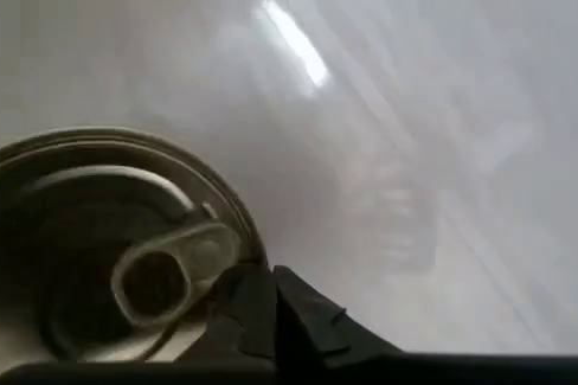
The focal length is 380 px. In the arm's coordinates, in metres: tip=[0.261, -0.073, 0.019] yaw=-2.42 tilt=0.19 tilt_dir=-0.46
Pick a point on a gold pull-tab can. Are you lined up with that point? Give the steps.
Gold pull-tab can: at (63, 284)
Spot straight below the gripper: (270, 253)
Error right in the image: about -0.064 m
Error up in the image: about -0.004 m
Image right, in the arm's axes = (cos(yaw), sin(yaw)) = (cos(-2.42), sin(-2.42)) = (-0.751, -0.661)
Image up, in the arm's axes = (-sin(yaw), cos(yaw)) = (0.661, -0.751)
Move = error right * image right + error up * image up = -0.064 * (-0.751, -0.661) + (-0.004) * (0.661, -0.751) = (0.045, 0.045) m
Goal = tip + move = (0.261, -0.073) + (0.045, 0.045) = (0.306, -0.028) m
Length of the move = sqrt(0.045^2 + 0.045^2) = 0.064 m
Lined up (within 0.02 m)? 0.064 >= 0.02, so no
